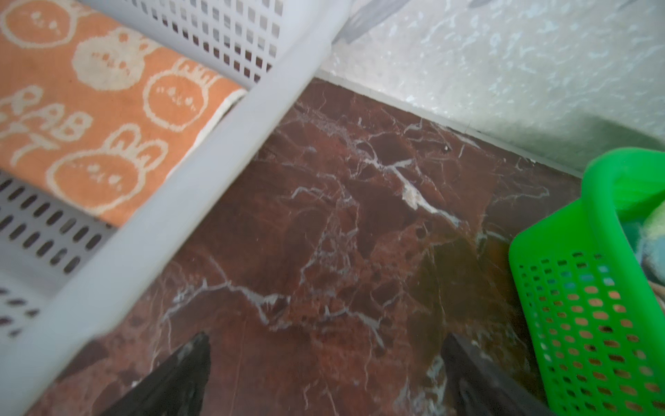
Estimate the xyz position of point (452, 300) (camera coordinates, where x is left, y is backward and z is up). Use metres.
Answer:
(-0.112, -0.203, -0.073)

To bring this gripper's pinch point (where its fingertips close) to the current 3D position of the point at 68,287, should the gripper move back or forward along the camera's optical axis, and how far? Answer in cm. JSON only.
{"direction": "back", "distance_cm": 3.1}

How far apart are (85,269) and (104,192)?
118 millimetres

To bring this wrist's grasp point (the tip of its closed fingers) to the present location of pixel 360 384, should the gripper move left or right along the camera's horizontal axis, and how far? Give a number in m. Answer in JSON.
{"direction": "right", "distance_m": 0.027}

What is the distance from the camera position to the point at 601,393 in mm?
146

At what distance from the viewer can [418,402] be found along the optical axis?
6.67 inches

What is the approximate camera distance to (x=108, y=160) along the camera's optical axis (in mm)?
160

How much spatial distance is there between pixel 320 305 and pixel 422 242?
0.108 meters

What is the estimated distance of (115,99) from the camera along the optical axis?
177 millimetres

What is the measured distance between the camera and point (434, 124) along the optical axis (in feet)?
0.895

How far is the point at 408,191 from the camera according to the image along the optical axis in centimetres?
23.2

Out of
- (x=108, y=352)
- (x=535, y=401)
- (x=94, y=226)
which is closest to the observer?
(x=535, y=401)

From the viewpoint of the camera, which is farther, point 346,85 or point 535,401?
point 346,85

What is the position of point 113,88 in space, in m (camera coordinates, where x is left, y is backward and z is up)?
(0.161, -0.180, 0.087)

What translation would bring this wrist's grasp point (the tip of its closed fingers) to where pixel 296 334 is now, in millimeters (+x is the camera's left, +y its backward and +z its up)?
(18, -72, -32)

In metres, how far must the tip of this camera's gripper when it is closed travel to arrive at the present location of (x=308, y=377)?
0.086

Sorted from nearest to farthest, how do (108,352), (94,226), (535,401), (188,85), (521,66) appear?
(535,401) → (108,352) → (94,226) → (188,85) → (521,66)

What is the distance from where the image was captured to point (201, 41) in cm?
21.3

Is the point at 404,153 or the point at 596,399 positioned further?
the point at 404,153

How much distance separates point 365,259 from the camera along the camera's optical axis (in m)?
0.197

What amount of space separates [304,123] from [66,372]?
0.231 m

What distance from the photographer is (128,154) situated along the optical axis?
0.165 m

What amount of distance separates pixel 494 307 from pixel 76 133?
13.91 inches

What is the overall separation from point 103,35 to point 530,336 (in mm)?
425

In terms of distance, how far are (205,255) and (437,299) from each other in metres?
0.190

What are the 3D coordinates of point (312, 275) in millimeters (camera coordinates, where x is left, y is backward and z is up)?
(8, -183, -48)

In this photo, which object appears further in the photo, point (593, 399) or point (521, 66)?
point (521, 66)
